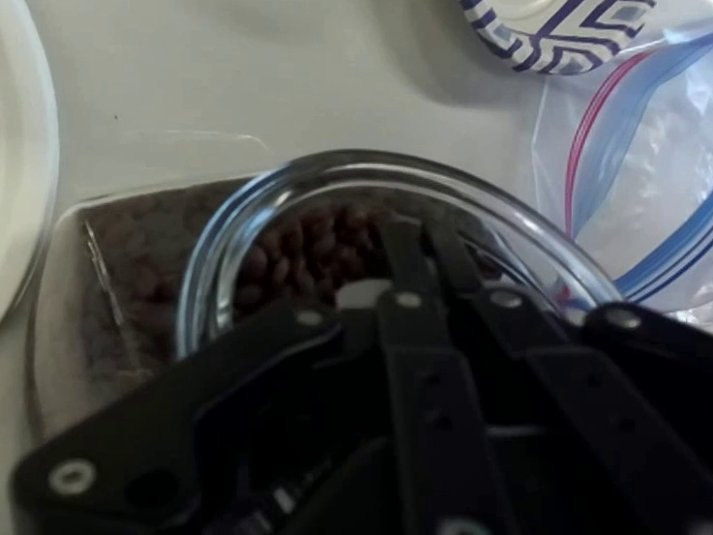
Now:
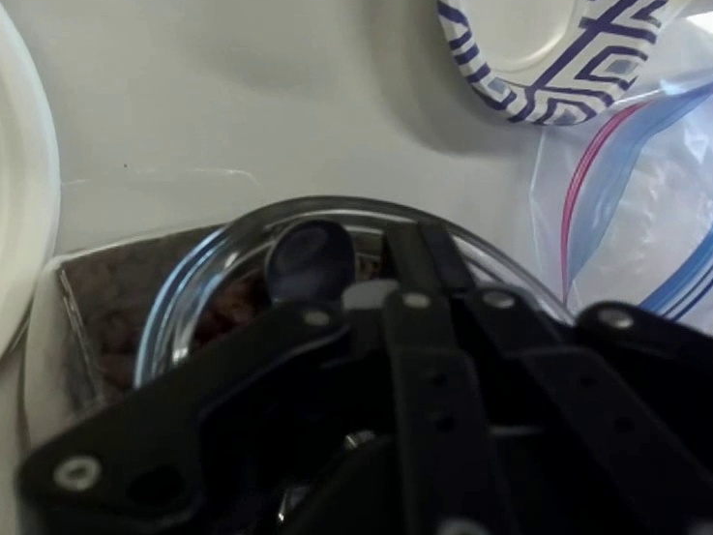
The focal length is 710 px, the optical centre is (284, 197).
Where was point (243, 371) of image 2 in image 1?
on the gripper
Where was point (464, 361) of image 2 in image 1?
on the gripper
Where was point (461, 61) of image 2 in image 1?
[467, 6]
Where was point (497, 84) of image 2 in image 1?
[503, 31]
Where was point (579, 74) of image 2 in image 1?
[584, 22]
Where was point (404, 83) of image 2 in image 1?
[408, 32]
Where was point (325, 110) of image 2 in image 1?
[327, 60]
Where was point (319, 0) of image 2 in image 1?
out of view
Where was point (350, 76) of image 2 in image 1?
[353, 24]
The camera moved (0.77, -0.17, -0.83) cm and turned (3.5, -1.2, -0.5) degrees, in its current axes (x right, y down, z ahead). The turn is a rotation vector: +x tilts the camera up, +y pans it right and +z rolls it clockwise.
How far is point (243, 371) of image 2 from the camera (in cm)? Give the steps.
Same point in image 1: it moves with the camera, so can't triangulate
Estimated depth ≈ 10.5 cm
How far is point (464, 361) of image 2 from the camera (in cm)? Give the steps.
Same point in image 1: it moves with the camera, so can't triangulate
Estimated depth ≈ 10.2 cm
